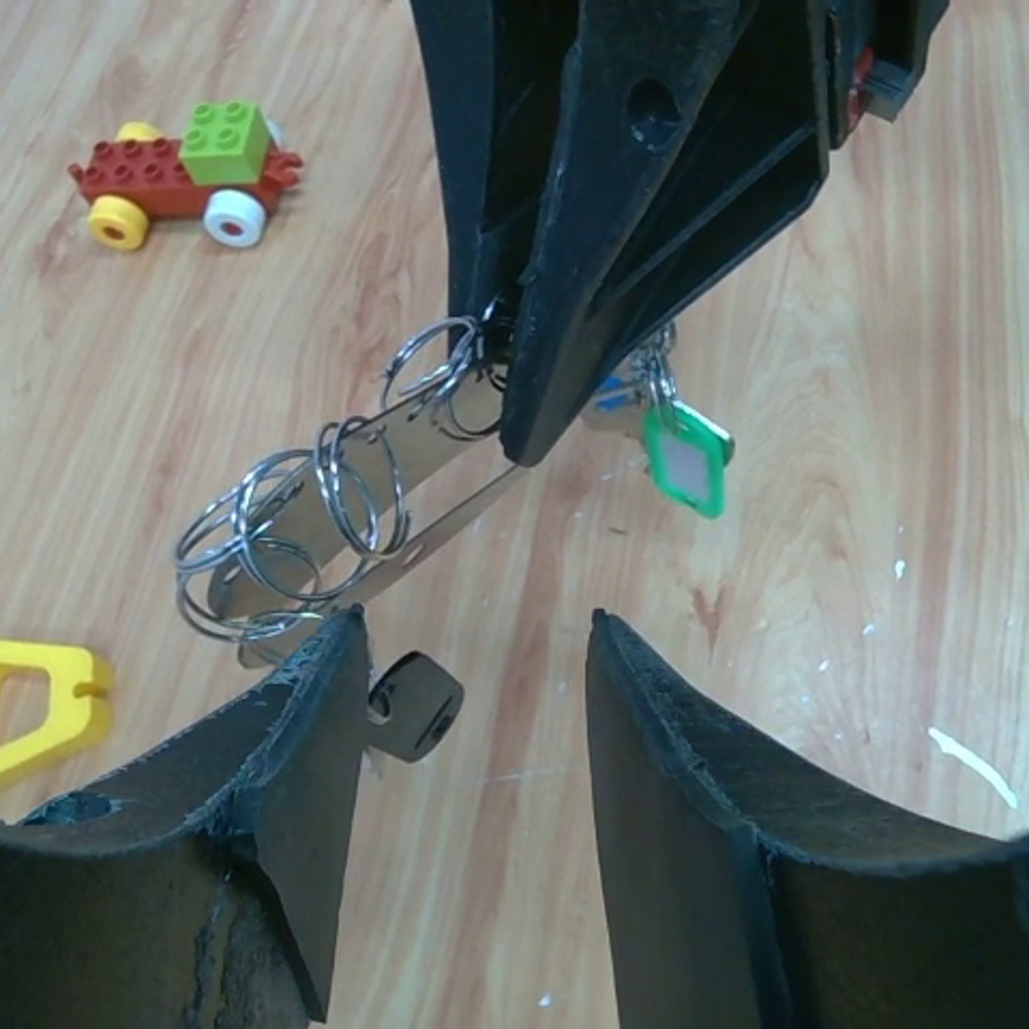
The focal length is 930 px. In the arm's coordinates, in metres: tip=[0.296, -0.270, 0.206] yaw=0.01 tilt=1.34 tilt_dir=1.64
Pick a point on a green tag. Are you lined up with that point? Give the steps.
Green tag: at (687, 440)
Where the gripper would land if lowered vertically: (603, 810)
Error right in the image ≈ 0.038 m
Error up in the image ≈ 0.069 m
Image right, in the arm's axes = (cos(yaw), sin(yaw)) = (cos(0.01), sin(0.01)) = (1.000, 0.010)
Image up, in the arm's axes = (-sin(yaw), cos(yaw)) = (-0.010, 1.000)
Move = error right * image right + error up * image up = 0.038 * (1.000, 0.010) + 0.069 * (-0.010, 1.000) = (0.037, 0.069) m
Goal = tip + move = (0.296, -0.270) + (0.037, 0.069) = (0.333, -0.201) m
Length of the move = sqrt(0.037^2 + 0.069^2) = 0.078 m
Lined up (within 0.02 m)? 0.078 >= 0.02, so no
